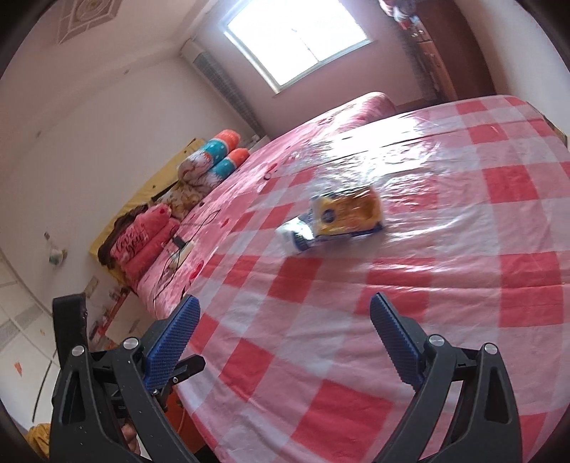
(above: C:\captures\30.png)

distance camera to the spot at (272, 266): 278 millimeters
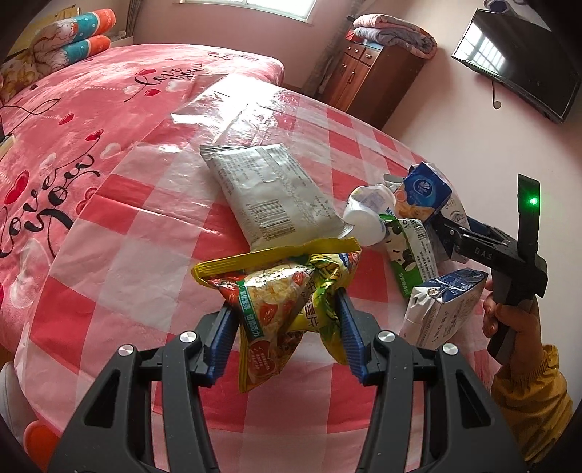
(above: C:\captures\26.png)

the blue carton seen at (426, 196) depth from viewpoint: 207 millimeters
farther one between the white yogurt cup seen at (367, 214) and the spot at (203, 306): the white yogurt cup seen at (367, 214)
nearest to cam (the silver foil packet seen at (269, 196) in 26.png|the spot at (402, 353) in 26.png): the spot at (402, 353) in 26.png
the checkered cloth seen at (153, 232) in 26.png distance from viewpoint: 147 millimeters
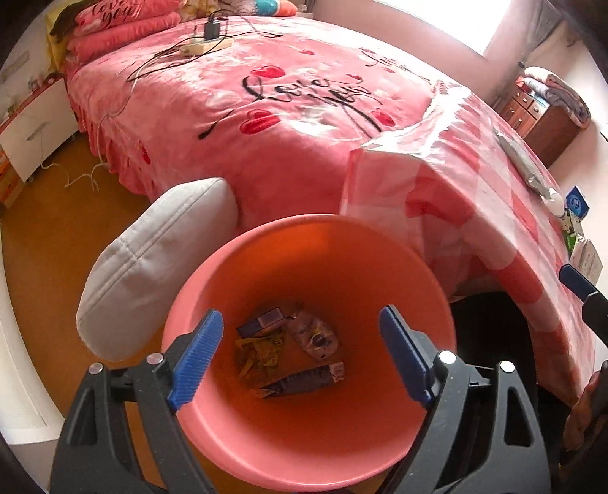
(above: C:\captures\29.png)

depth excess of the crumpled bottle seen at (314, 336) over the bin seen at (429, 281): 86 millimeters
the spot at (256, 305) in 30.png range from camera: 243 millimeters
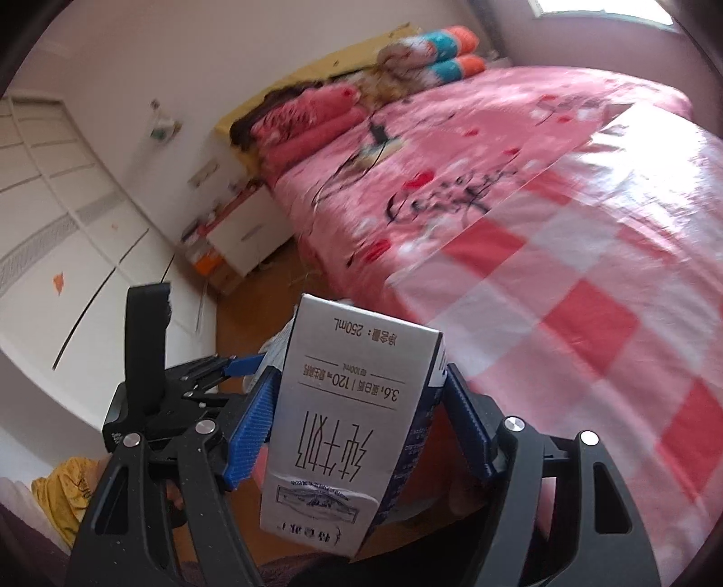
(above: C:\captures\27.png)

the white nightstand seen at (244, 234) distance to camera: 1663 millimeters
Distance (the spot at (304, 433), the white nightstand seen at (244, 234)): 1800 millimeters
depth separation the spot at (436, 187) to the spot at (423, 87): 860 millimeters
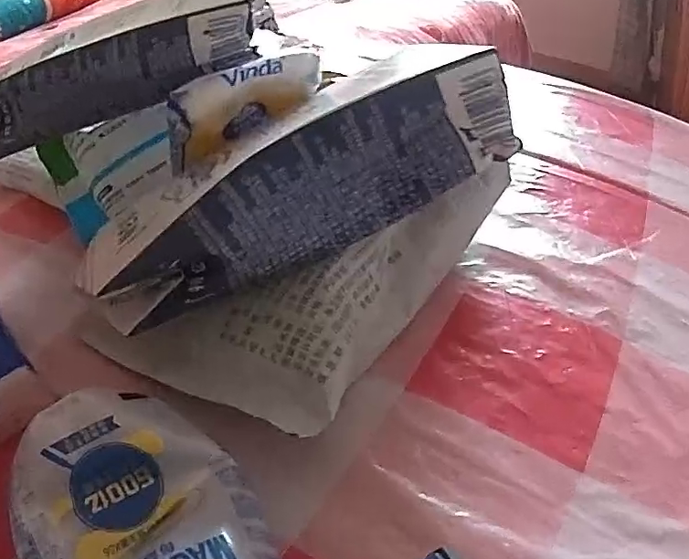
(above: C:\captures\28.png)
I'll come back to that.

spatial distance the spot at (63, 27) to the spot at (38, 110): 1605 millimeters
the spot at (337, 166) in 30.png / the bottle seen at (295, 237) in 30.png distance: 190 millimeters
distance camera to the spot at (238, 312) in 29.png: 220 millimeters
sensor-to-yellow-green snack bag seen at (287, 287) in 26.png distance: 105 millimeters
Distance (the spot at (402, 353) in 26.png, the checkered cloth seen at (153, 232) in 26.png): 171 millimeters
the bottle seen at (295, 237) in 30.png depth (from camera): 241 millimeters
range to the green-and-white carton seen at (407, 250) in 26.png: 196 millimeters
